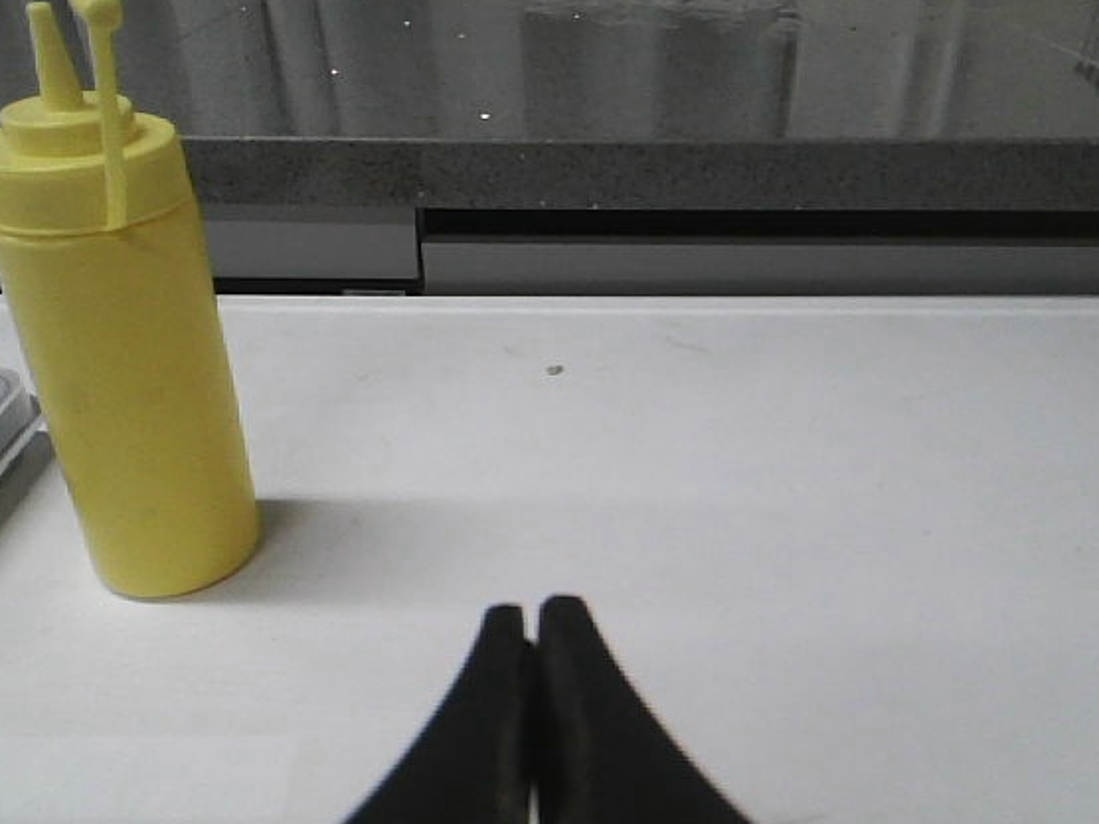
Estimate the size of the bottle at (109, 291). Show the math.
Actual size ≈ 19.9 cm
Edge pixels: (32, 4), (191, 590)
Apparent size = sqrt((191 - 32)^2 + (590 - 4)^2) = 607 px
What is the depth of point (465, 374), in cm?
50.7
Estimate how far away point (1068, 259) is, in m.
0.575
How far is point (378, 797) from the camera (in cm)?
7.5
